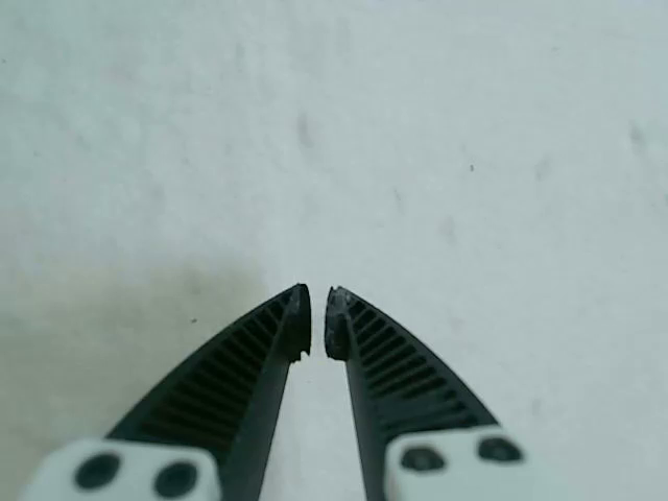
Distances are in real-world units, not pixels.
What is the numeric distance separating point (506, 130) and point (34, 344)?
180 millimetres

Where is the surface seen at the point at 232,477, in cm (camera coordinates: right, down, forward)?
(-1.6, 3.9, 7.8)

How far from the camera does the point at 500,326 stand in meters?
0.181

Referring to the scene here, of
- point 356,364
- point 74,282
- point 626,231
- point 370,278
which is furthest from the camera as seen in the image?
point 626,231

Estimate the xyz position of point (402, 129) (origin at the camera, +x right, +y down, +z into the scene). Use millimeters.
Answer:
(28, -42, 176)

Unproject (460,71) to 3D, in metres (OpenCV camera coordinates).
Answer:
(0.053, -0.068, 0.189)

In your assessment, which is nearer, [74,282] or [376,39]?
[74,282]

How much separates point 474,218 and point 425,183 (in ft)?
0.080

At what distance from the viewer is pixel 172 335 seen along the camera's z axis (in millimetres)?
139

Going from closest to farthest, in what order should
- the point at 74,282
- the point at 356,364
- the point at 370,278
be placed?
1. the point at 356,364
2. the point at 74,282
3. the point at 370,278

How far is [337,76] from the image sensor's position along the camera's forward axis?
16.9 centimetres

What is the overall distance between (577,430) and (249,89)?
0.179 meters

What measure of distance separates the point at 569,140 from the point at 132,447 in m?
0.202

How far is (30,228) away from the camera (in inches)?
5.12

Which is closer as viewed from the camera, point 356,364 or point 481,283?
point 356,364

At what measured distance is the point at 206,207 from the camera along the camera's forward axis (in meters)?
0.147

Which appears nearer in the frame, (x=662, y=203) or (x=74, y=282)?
(x=74, y=282)

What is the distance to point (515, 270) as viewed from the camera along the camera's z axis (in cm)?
18.6

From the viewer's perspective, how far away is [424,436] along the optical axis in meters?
0.078

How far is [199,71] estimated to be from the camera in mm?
152

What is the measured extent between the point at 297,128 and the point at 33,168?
0.079 metres

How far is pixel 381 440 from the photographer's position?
80 mm

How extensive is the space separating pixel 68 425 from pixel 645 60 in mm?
280
